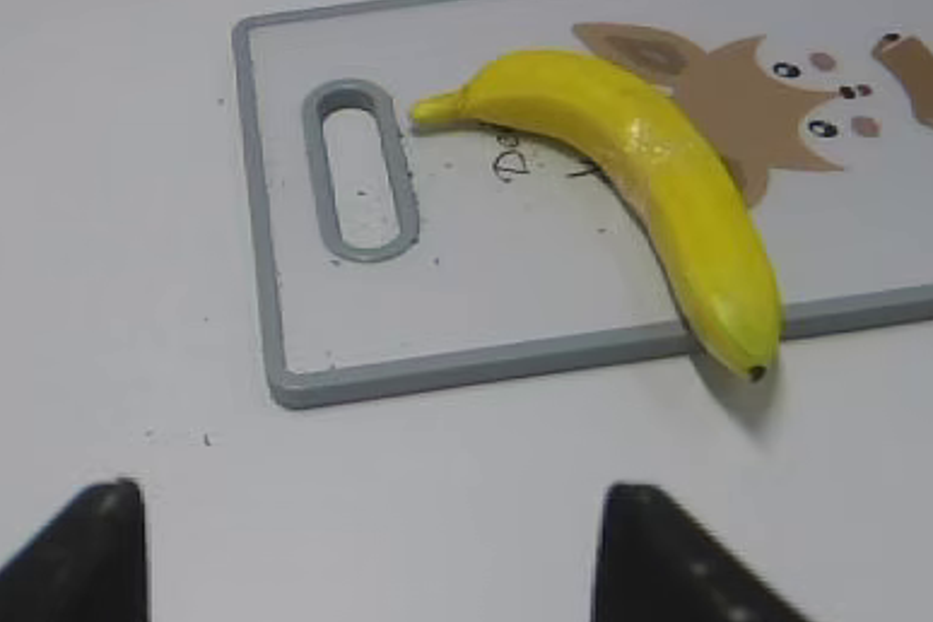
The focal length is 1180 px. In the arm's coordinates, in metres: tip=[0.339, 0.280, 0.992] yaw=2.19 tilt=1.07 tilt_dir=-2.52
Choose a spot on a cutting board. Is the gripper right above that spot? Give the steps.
Cutting board: at (907, 121)
Spot straight below the gripper: below the image
Offset right in the image ≈ 0.225 m
Offset up in the image ≈ 0.315 m
Image right, in the arm's axes = (cos(yaw), sin(yaw)) = (cos(2.19), sin(2.19)) = (-0.580, 0.814)
Image up, in the arm's axes = (-sin(yaw), cos(yaw)) = (-0.814, -0.580)
Move = offset right × image right + offset up × image up = 0.225 × (-0.580, 0.814) + 0.315 × (-0.814, -0.580) = (-0.387, 0.000) m
Goal = tip + move = (0.339, 0.280) + (-0.387, 0.000) = (-0.048, 0.280) m
Distance to move = √((-0.387)² + 0.000²) = 0.387 m
Lined up (within 0.02 m)? 0.387 ≥ 0.02, so no
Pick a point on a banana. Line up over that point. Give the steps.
Banana: at (579, 100)
Spot straight below the gripper: below the image
Offset right in the image ≈ 0.087 m
Offset up in the image ≈ 0.308 m
Image right, in the arm's axes = (cos(yaw), sin(yaw)) = (cos(2.19), sin(2.19)) = (-0.580, 0.814)
Image up, in the arm's axes = (-sin(yaw), cos(yaw)) = (-0.814, -0.580)
Move = offset right × image right + offset up × image up = 0.087 × (-0.580, 0.814) + 0.308 × (-0.814, -0.580) = (-0.301, -0.108) m
Goal = tip + move = (0.339, 0.280) + (-0.301, -0.108) = (0.038, 0.172) m
Distance to move = √((-0.301)² + (-0.108)²) = 0.320 m
Already lined up (within 0.02 m)? 0.320 ≥ 0.02, so no
